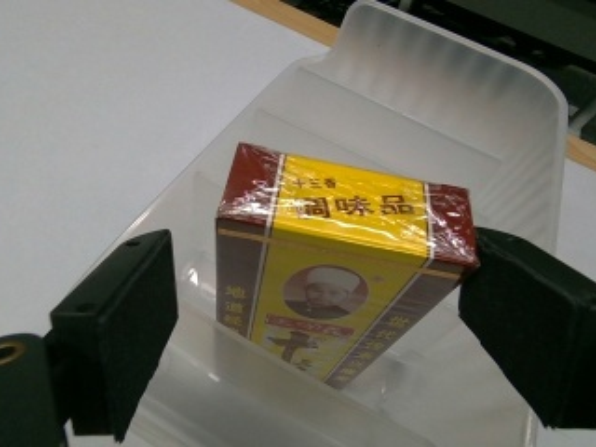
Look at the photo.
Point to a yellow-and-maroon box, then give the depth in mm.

(338, 274), 108mm

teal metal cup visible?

No.

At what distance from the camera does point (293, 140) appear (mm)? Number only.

209

